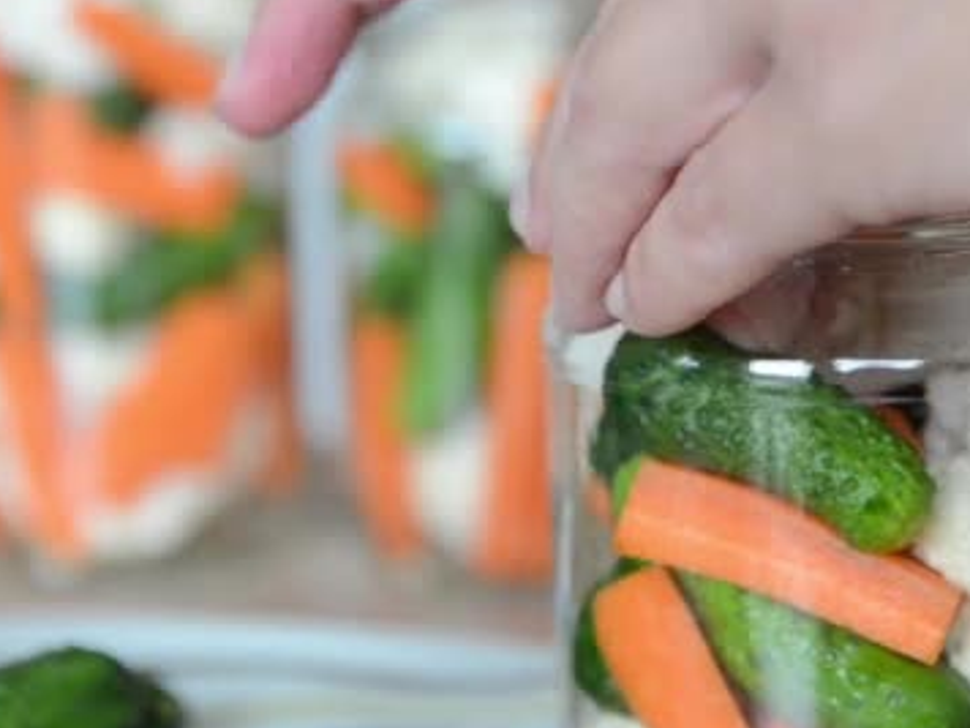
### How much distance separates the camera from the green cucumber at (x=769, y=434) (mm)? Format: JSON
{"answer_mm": 550}

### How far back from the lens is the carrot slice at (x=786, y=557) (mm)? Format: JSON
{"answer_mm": 546}

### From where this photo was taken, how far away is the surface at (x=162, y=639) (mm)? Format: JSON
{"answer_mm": 774}

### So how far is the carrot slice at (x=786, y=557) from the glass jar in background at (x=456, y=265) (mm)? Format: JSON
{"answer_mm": 423}

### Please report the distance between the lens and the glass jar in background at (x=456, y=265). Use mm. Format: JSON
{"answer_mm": 959}

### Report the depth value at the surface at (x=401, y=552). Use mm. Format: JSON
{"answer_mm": 997}

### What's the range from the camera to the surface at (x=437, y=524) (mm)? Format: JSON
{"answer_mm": 975}

